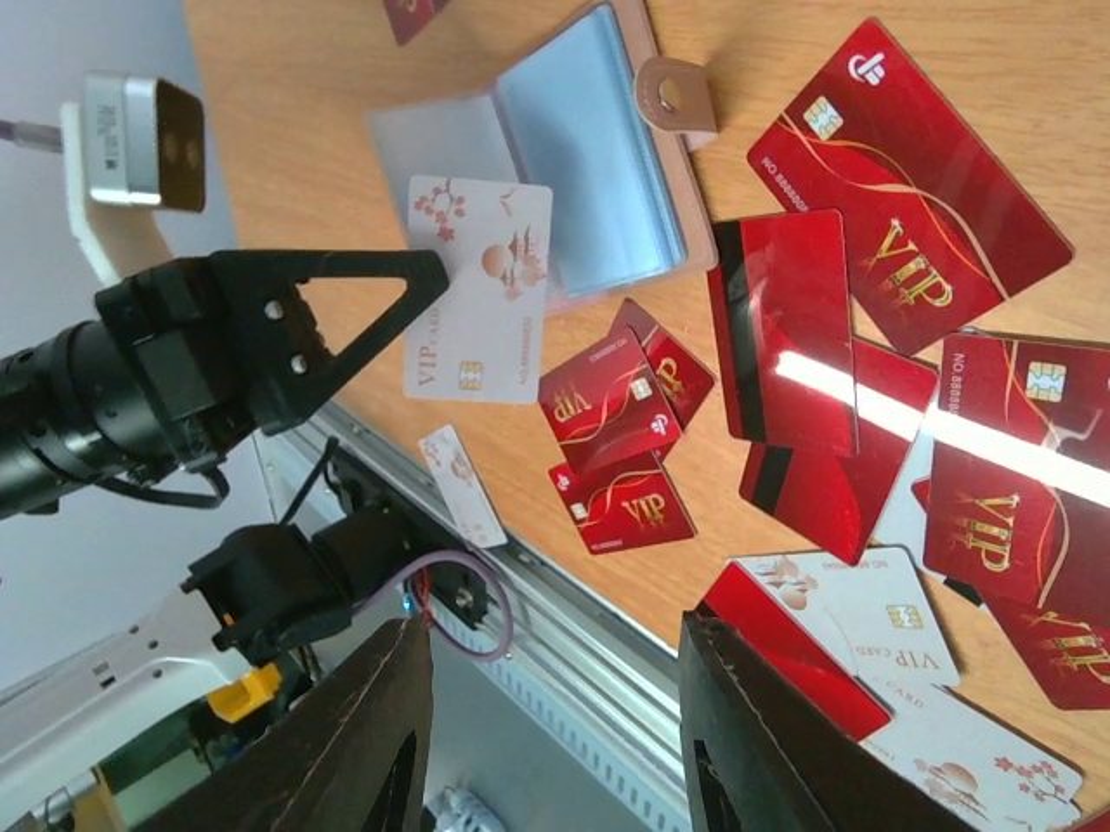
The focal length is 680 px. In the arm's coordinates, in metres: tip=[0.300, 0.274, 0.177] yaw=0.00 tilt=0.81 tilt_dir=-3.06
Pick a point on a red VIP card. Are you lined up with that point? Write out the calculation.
Red VIP card: at (946, 238)
Spot straight below the gripper: (977, 335)
Offset right in the picture ~ -0.015 m
Offset up in the picture ~ 0.026 m
Picture right, in the arm's axes = (cos(yaw), sin(yaw)) = (cos(0.00), sin(0.00)) = (1.000, 0.000)
Picture up, in the arm's axes = (-sin(yaw), cos(yaw)) = (0.000, 1.000)
Move = offset right * picture right + offset up * picture up = -0.015 * (1.000, 0.000) + 0.026 * (0.000, 1.000) = (-0.015, 0.026) m
New position = tip + move = (0.300, 0.274) + (-0.015, 0.026) = (0.285, 0.300) m
Length of the move = sqrt((-0.015)**2 + 0.026**2) = 0.030 m
Lined up (within 0.02 m)? 0.030 >= 0.02, so no
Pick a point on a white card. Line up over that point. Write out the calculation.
White card: at (472, 347)
Spot straight below the gripper: (977, 335)
Offset right in the picture ~ -0.155 m
Offset up in the picture ~ -0.033 m
Picture right, in the arm's axes = (cos(yaw), sin(yaw)) = (cos(0.00), sin(0.00)) = (1.000, 0.000)
Picture up, in the arm's axes = (-sin(yaw), cos(yaw)) = (0.000, 1.000)
Move = offset right * picture right + offset up * picture up = -0.155 * (1.000, 0.000) + (-0.033) * (0.000, 1.000) = (-0.155, -0.033) m
New position = tip + move = (0.300, 0.274) + (-0.155, -0.033) = (0.145, 0.241) m
Length of the move = sqrt((-0.155)**2 + (-0.033)**2) = 0.158 m
Lined up before the move (within 0.02 m)? 0.158 >= 0.02, so no
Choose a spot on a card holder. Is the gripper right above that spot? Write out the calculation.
Card holder: at (561, 122)
Spot straight below the gripper: (977, 335)
Offset right in the picture ~ -0.158 m
Offset up in the picture ~ 0.046 m
Picture right, in the arm's axes = (cos(yaw), sin(yaw)) = (cos(0.00), sin(0.00)) = (1.000, 0.000)
Picture up, in the arm's axes = (-sin(yaw), cos(yaw)) = (0.000, 1.000)
Move = offset right * picture right + offset up * picture up = -0.158 * (1.000, 0.000) + 0.046 * (0.000, 1.000) = (-0.158, 0.046) m
New position = tip + move = (0.300, 0.274) + (-0.158, 0.046) = (0.142, 0.320) m
Length of the move = sqrt((-0.158)**2 + 0.046**2) = 0.165 m
Lined up (within 0.02 m)? 0.165 >= 0.02, so no
